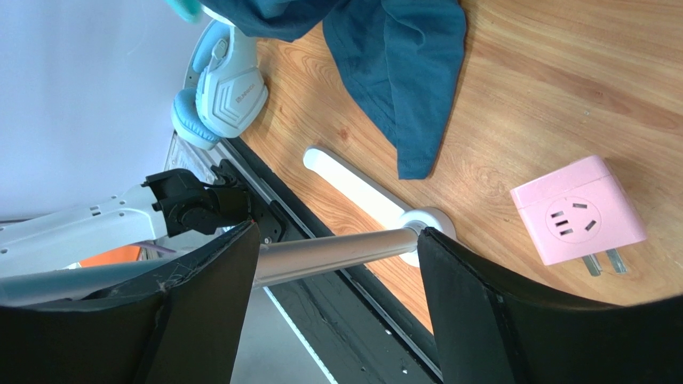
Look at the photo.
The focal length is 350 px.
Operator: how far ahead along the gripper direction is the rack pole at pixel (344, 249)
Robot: 1.4 inches
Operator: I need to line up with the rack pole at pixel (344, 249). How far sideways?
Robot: 0.2 inches right
